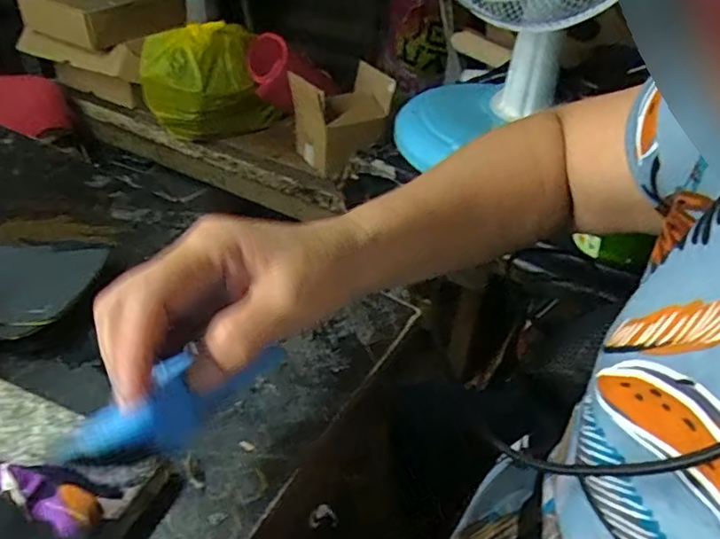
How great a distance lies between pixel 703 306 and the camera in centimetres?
23.0

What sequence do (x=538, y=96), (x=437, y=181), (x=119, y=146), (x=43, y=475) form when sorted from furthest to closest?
(x=119, y=146), (x=538, y=96), (x=437, y=181), (x=43, y=475)

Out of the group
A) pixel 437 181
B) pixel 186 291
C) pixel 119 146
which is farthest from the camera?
pixel 119 146

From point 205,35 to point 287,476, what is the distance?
928 millimetres

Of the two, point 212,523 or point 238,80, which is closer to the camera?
point 212,523

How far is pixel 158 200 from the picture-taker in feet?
1.70

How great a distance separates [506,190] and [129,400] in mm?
242

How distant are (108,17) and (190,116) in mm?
278

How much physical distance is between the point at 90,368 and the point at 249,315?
7.86 inches

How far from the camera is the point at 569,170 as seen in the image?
34.8 centimetres

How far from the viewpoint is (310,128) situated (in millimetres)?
1046

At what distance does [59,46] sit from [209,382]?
124.9cm

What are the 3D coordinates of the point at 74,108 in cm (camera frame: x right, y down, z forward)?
(-70.4, -39.7, 137.2)

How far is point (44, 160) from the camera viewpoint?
0.56 m

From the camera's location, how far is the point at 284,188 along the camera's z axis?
1.08 meters

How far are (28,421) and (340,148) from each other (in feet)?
2.54

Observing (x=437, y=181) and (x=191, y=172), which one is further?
(x=191, y=172)

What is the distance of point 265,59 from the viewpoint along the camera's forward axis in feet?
3.52

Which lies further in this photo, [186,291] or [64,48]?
[64,48]

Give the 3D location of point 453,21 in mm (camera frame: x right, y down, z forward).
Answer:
(278, -736, 1651)

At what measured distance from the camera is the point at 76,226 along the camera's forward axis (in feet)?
1.58

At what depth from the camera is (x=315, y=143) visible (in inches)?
41.76

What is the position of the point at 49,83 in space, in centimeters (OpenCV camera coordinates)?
(-70.9, -42.4, 126.7)
